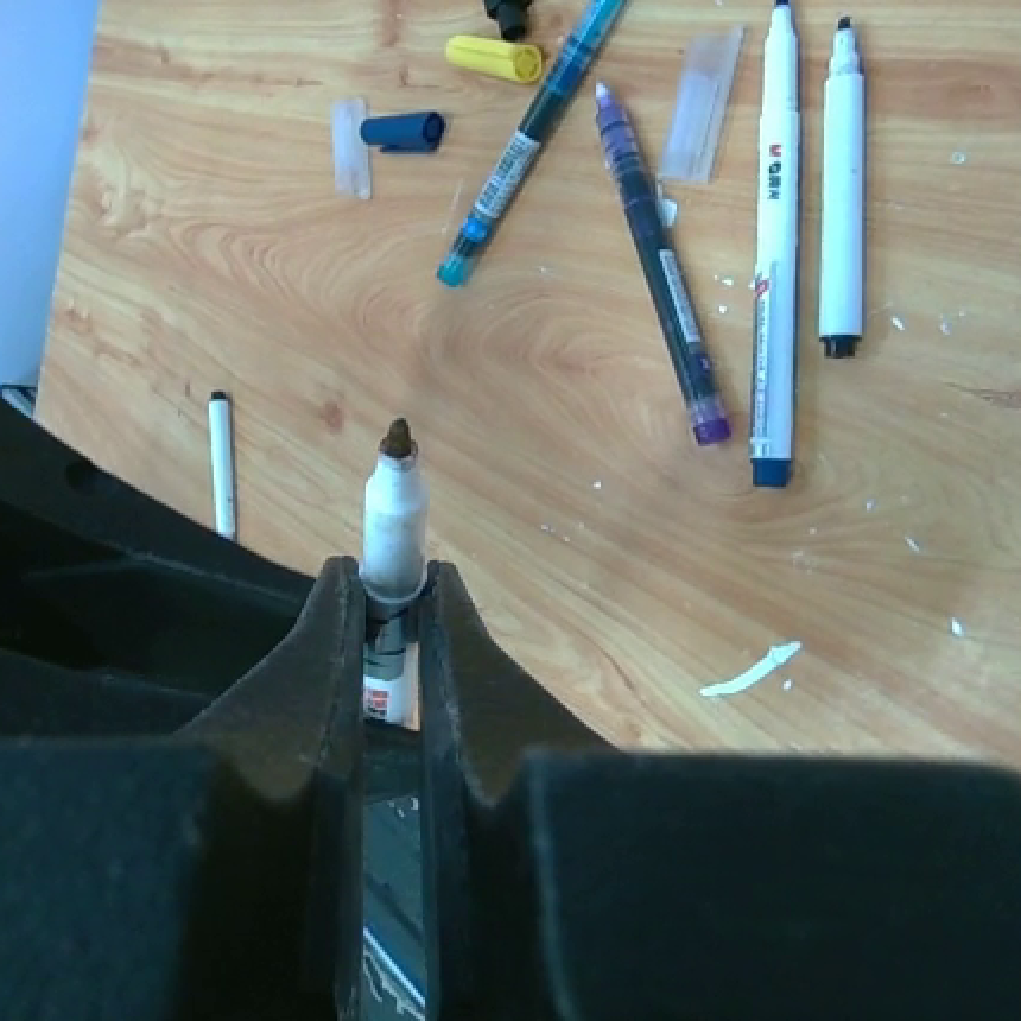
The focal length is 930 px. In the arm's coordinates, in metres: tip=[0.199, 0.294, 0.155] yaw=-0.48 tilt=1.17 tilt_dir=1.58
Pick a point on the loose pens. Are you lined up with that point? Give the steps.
Loose pens: pixel (775, 229)
Where the gripper would land if lowered straight down: (788, 565)
Error right in the image ≈ 0.005 m
Error up in the image ≈ 0.088 m
Image right, in the arm's axes = (cos(yaw), sin(yaw)) = (cos(-0.48), sin(-0.48)) = (0.887, -0.462)
Image up, in the arm's axes = (-sin(yaw), cos(yaw)) = (0.462, 0.887)
Move = error right × image right + error up × image up = 0.005 × (0.887, -0.462) + 0.088 × (0.462, 0.887) = (0.045, 0.076) m
Goal = tip + move = (0.199, 0.294) + (0.045, 0.076) = (0.244, 0.370) m
Distance to move = √(0.045² + 0.076²) = 0.088 m
Lined up (within 0.02 m)? 0.088 ≥ 0.02, so no
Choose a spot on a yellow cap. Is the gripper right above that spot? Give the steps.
Yellow cap: pixel (495, 58)
Where the gripper would land if lowered straight down: (788, 565)
Error right in the image ≈ -0.091 m
Error up in the image ≈ 0.173 m
Image right, in the arm's axes = (cos(yaw), sin(yaw)) = (cos(-0.48), sin(-0.48)) = (0.887, -0.462)
Image up, in the arm's axes = (-sin(yaw), cos(yaw)) = (0.462, 0.887)
Move = error right × image right + error up × image up = -0.091 × (0.887, -0.462) + 0.173 × (0.462, 0.887) = (-0.001, 0.195) m
Goal = tip + move = (0.199, 0.294) + (-0.001, 0.195) = (0.198, 0.489) m
Distance to move = √((-0.001)² + 0.195²) = 0.195 m
Lined up (within 0.02 m)? 0.195 ≥ 0.02, so no
